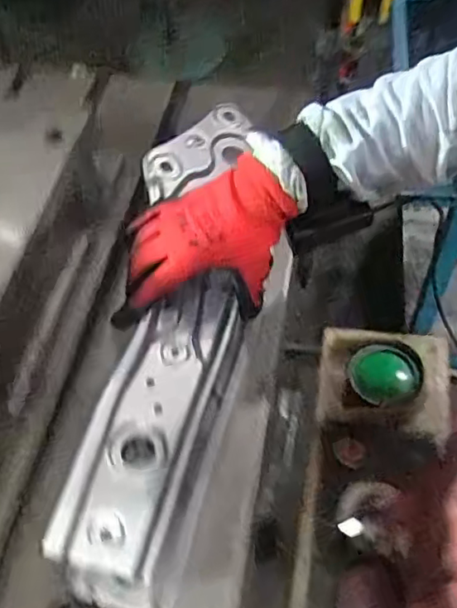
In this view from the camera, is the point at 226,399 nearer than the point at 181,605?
No

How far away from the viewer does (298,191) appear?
44.2cm

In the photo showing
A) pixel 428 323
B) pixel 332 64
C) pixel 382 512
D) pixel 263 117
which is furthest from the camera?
pixel 428 323

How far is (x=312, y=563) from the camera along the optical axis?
0.586 metres

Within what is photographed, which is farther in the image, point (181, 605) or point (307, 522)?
point (307, 522)

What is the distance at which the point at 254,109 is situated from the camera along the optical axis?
74.0cm

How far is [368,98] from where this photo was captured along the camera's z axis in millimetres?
446

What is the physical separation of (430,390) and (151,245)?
376mm

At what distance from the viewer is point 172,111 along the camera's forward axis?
756 millimetres

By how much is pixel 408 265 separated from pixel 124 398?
4.474 ft

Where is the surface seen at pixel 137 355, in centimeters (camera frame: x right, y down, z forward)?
(-7.1, 4.0, 47.4)

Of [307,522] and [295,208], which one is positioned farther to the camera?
[307,522]

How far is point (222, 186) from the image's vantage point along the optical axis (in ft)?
1.552

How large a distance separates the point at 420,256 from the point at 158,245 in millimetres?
1309

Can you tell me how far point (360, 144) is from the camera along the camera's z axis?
16.76 inches

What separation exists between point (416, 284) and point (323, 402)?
1.090 metres

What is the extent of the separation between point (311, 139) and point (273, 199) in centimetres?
5.3

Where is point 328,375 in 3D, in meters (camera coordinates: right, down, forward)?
(0.117, 0.083, 0.709)

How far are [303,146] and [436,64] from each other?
11.6cm

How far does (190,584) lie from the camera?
0.460 m

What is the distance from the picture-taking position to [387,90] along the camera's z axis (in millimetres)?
444

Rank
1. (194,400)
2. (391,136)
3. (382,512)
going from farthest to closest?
1. (382,512)
2. (194,400)
3. (391,136)

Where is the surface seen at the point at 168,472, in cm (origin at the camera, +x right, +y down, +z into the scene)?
(-4.4, 12.5, 45.3)
